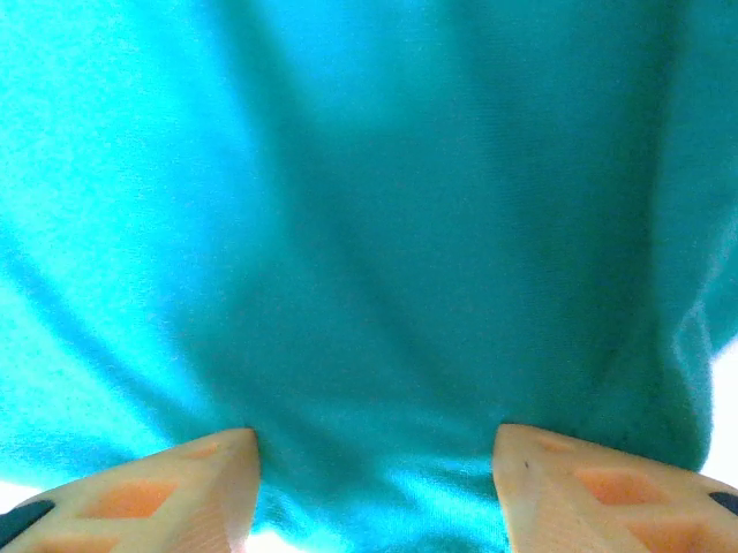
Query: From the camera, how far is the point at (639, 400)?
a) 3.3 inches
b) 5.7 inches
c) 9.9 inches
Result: a) 3.3 inches
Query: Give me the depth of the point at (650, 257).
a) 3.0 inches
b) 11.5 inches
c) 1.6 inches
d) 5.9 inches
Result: a) 3.0 inches
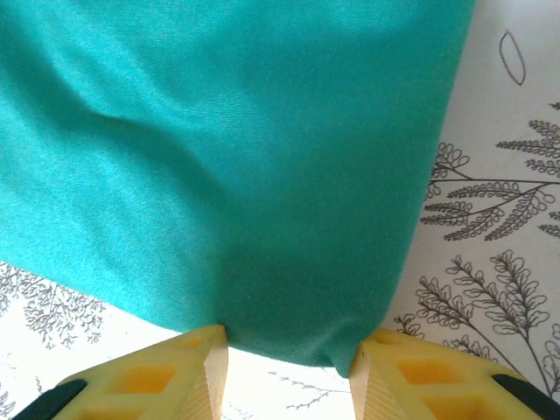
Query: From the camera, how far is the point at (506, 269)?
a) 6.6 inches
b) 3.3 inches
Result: b) 3.3 inches
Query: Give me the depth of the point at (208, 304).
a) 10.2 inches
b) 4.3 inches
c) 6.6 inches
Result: b) 4.3 inches
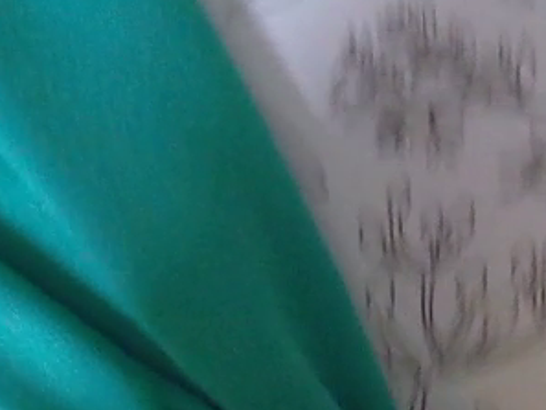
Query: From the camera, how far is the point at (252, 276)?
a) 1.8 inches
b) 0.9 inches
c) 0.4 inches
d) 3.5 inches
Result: d) 3.5 inches
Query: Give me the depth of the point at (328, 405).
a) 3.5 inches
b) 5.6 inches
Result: a) 3.5 inches
